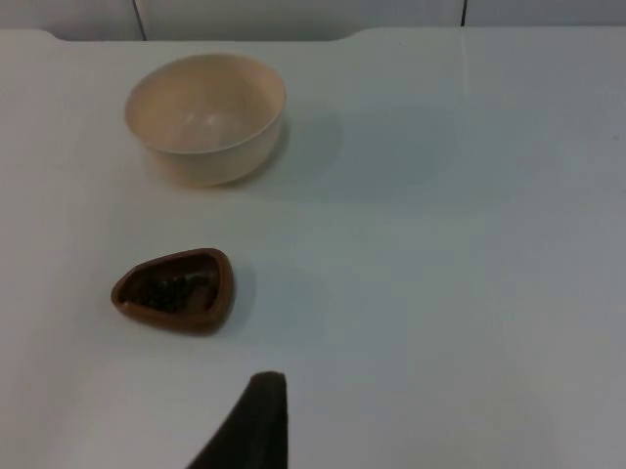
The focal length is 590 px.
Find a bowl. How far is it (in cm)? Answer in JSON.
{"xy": [205, 112], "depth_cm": 60.8}
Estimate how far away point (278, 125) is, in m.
0.537
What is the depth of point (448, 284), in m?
0.474
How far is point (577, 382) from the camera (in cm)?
41.4
